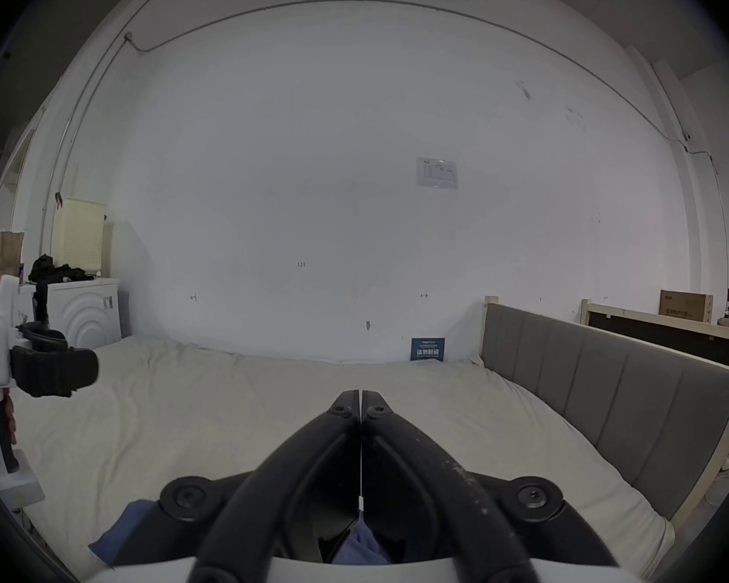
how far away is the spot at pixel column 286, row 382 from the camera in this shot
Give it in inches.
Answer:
about 34.5 in
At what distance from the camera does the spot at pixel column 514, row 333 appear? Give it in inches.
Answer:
about 33.5 in
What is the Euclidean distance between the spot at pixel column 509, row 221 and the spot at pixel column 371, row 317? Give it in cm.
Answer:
about 92.9 cm
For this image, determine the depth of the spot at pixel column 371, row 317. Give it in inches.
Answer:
about 47.5 in
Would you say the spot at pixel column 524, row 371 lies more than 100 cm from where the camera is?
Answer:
no
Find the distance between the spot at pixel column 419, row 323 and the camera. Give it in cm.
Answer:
about 121.3 cm
